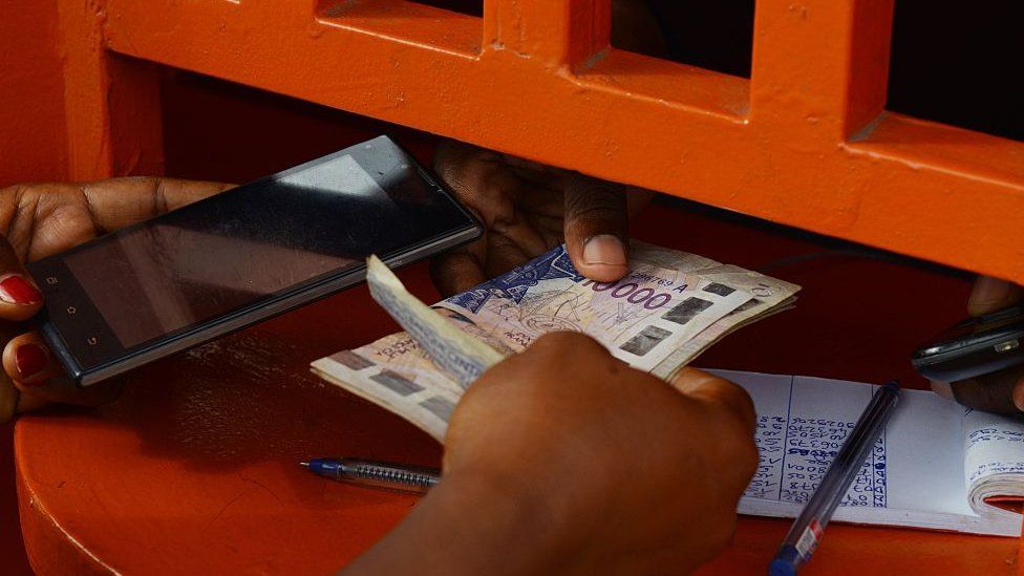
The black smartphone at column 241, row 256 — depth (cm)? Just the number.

61.9

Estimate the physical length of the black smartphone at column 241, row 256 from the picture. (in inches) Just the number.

5.5

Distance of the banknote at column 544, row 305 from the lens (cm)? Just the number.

60.3

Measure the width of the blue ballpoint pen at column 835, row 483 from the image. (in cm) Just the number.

0.8

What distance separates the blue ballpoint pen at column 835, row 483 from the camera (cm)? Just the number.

57.3

